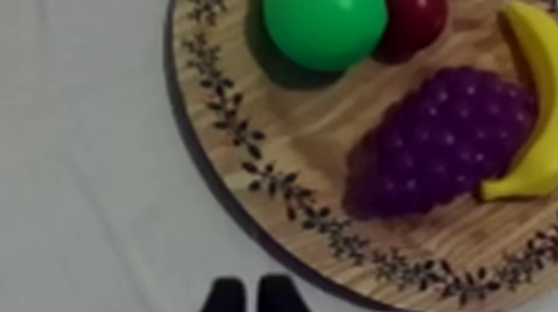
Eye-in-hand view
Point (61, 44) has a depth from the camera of 14.5 inches.
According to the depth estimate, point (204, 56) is 14.8 inches from the camera.
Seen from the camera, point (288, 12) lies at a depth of 14.1 inches.
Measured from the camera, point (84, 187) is 13.2 inches away.
